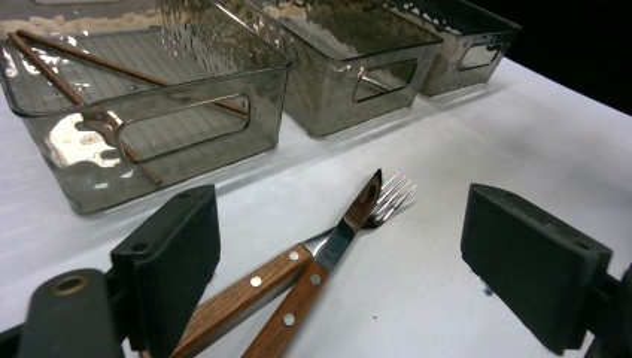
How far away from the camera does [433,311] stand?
194 millimetres

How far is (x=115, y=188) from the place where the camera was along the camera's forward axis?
0.640 ft

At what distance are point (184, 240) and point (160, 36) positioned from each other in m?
0.382

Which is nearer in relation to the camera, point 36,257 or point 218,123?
point 36,257

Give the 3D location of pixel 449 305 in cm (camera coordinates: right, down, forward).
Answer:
(8.4, 7.9, 19.9)

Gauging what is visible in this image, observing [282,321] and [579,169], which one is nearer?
[282,321]

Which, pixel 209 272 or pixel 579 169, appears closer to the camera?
pixel 209 272

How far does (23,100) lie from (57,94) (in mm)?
23

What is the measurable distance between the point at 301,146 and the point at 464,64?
0.239 m

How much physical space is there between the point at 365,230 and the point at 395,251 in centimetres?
2.5

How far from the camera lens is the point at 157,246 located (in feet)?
0.214

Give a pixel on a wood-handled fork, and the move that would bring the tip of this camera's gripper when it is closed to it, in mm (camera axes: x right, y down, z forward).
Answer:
(392, 197), offset (52, 9, 145)

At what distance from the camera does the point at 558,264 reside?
0.211ft

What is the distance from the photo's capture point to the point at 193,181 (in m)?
0.232

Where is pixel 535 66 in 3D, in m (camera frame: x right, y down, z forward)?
(0.428, -0.216, 0.618)

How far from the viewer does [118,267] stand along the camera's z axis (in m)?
0.063

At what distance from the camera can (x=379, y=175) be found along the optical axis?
257mm

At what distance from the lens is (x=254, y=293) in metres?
0.171
